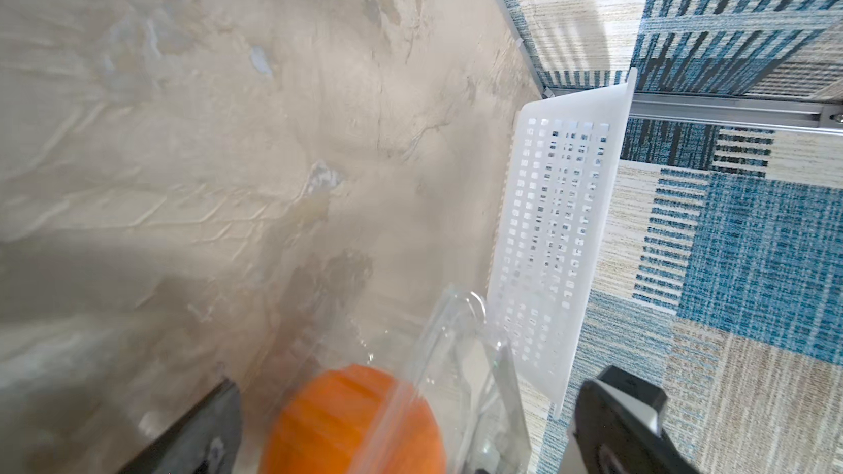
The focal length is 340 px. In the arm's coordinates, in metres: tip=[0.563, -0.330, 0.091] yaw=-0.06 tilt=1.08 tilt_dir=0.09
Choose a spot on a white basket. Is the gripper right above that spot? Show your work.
White basket: pixel (570, 129)
Spot straight below the gripper: (262, 323)
Error right in the picture ≈ 0.312 m
Error up in the picture ≈ 0.030 m
Picture right, in the arm's axes = (cos(yaw), sin(yaw)) = (cos(-0.06), sin(-0.06)) = (0.998, -0.060)
Picture up, in the arm's axes = (-sin(yaw), cos(yaw)) = (0.060, 0.998)
Move = error right × picture right + error up × picture up = 0.312 × (0.998, -0.060) + 0.030 × (0.060, 0.998) = (0.313, 0.011) m
Target = tip + move = (0.563, -0.330) + (0.313, 0.011) = (0.876, -0.319) m
Distance to move = √(0.313² + 0.011²) = 0.313 m
Lined up (within 0.02 m)? 0.313 ≥ 0.02, so no
